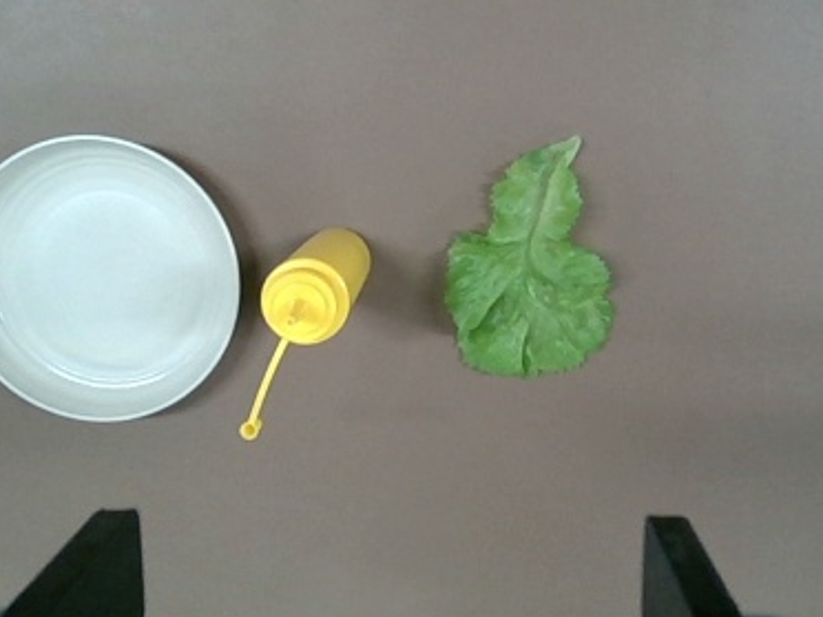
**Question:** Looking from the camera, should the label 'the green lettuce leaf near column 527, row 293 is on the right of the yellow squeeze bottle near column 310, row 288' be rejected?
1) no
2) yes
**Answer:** 1

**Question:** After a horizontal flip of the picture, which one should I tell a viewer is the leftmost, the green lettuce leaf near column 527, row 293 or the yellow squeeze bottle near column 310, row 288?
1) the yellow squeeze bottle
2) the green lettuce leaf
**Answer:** 2

